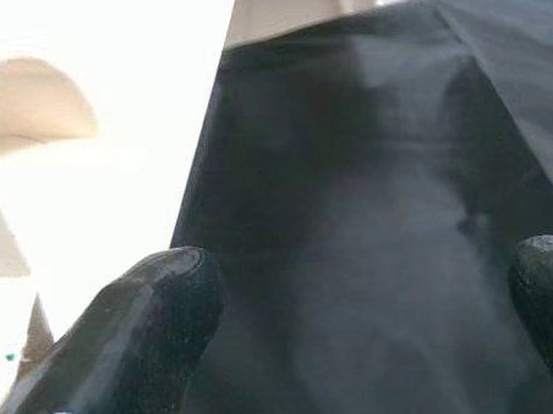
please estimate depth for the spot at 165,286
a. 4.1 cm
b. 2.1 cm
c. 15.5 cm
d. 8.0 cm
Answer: d
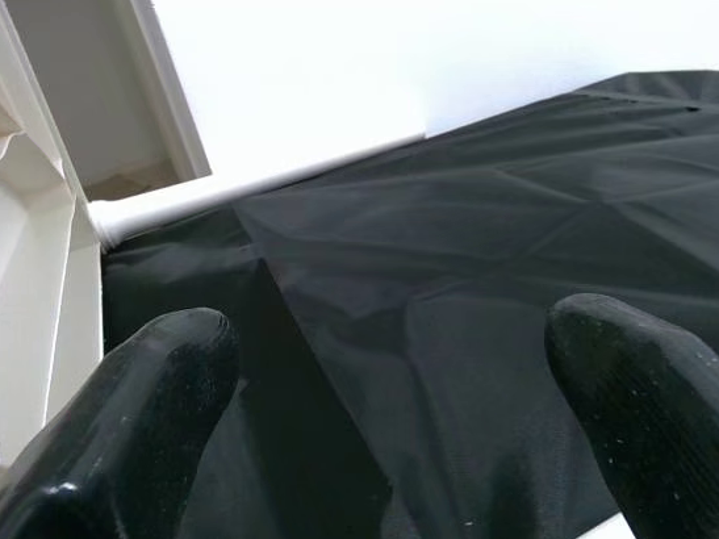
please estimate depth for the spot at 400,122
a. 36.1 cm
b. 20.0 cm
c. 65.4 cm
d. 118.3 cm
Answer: c
